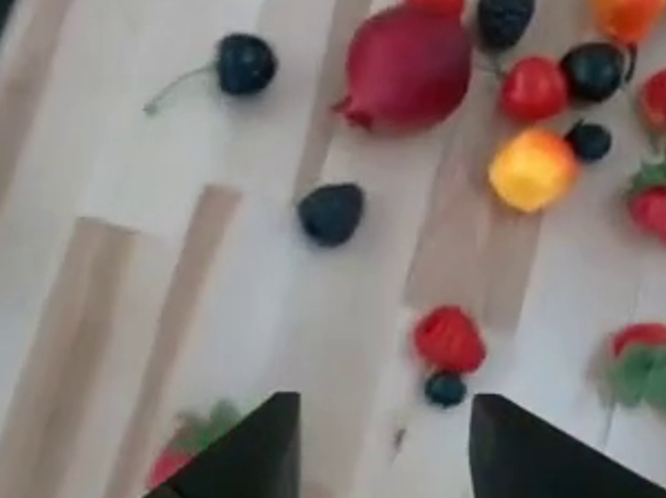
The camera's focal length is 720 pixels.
Looking through the camera, the blueberry seen at 330,209 is about 26.5 centimeters away.
The blueberry seen at 330,209 is approximately 2.3 centimeters in width.
The red strawberry seen at 448,344 has a width of 2.7 centimeters.
